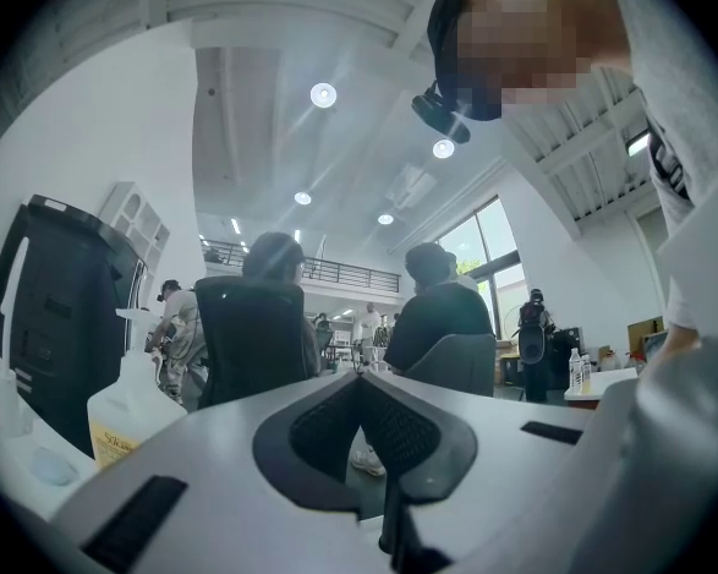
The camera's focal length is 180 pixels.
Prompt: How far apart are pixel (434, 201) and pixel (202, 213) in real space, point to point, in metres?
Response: approx. 7.99 m

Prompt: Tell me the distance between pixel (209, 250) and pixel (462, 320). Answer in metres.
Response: approx. 7.05 m

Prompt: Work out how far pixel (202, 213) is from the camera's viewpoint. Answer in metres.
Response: approx. 5.16 m

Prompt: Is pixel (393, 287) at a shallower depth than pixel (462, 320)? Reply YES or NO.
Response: NO

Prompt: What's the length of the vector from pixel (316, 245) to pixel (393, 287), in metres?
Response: approx. 3.36 m

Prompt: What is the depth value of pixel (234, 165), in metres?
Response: approx. 4.43 m

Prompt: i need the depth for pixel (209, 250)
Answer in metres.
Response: approx. 5.07 m

